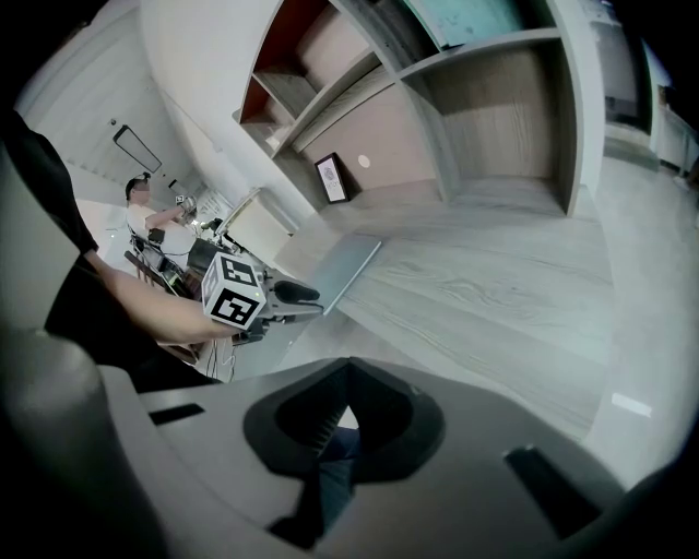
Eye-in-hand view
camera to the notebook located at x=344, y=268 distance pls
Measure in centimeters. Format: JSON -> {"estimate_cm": 39}
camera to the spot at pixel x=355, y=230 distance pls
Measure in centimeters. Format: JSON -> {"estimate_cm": 48}
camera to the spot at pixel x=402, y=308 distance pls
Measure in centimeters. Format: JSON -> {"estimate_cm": 26}
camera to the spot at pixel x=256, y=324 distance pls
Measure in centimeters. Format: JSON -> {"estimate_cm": 23}
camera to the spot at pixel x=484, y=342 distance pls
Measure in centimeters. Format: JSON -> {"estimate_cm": 16}
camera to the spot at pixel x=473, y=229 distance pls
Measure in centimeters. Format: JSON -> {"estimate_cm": 25}
